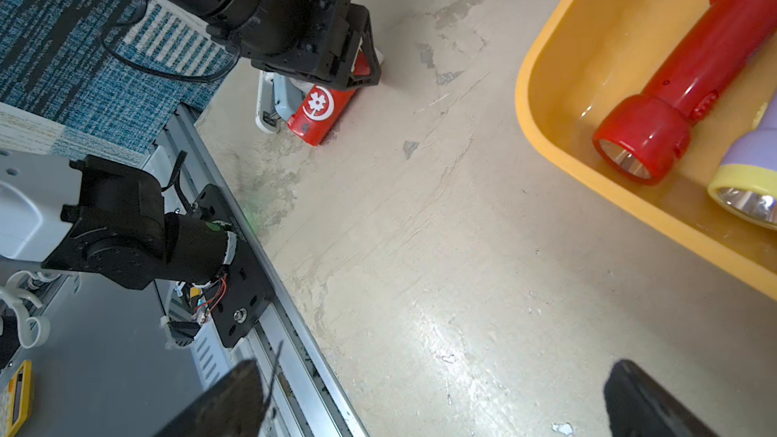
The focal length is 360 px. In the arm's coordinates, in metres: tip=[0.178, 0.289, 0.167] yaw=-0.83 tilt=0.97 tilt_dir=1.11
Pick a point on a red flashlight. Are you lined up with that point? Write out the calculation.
Red flashlight: at (644, 134)
Spot straight below the gripper: (553, 366)
Error right in the image: about 0.072 m
Error up in the image: about 0.116 m
Image right, in the arm's axes = (cos(yaw), sin(yaw)) = (cos(-0.83), sin(-0.83)) = (0.675, -0.738)
Image up, in the arm's axes = (-sin(yaw), cos(yaw)) = (0.738, 0.675)
Move = error right * image right + error up * image up = 0.072 * (0.675, -0.738) + 0.116 * (0.738, 0.675) = (0.134, 0.025) m
Target = tip + move = (0.178, 0.289) + (0.134, 0.025) = (0.312, 0.314) m
Length of the move = sqrt(0.134^2 + 0.025^2) = 0.136 m
Lined up (within 0.02 m)? 0.136 >= 0.02, so no
